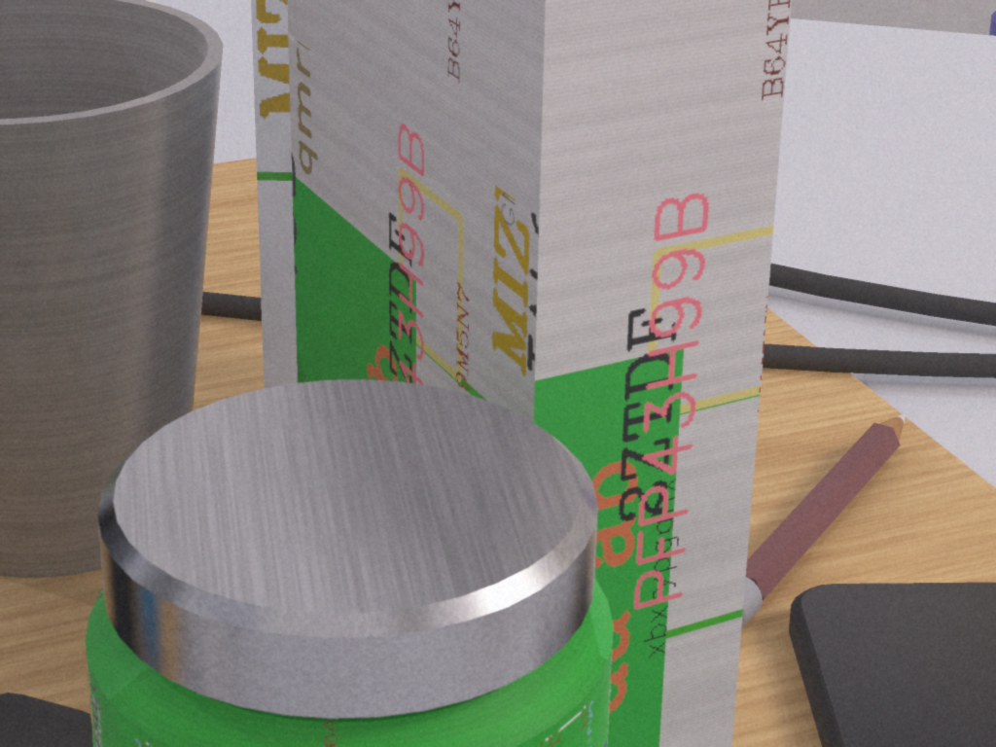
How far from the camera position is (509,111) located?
1.022 feet

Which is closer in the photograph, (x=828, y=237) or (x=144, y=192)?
(x=144, y=192)

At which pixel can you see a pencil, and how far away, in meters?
(817, 512), 0.479 meters

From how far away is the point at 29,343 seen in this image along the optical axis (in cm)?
43.4

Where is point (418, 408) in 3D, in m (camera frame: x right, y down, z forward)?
(-0.011, 0.005, 0.294)

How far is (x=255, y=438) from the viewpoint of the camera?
0.286 metres

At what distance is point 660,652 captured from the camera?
0.357 m

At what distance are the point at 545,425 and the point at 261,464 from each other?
0.059 metres

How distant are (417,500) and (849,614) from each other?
0.192 m

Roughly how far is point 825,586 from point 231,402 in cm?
19.3

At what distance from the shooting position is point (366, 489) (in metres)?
0.274

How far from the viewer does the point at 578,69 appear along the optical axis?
303mm

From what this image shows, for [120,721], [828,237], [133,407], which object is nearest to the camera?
[120,721]

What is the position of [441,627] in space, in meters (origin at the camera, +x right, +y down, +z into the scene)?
(-0.006, 0.029, 0.251)

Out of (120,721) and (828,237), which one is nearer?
(120,721)

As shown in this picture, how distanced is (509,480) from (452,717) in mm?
33

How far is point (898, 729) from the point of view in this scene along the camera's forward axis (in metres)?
0.409

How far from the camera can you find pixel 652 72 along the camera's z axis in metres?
0.309
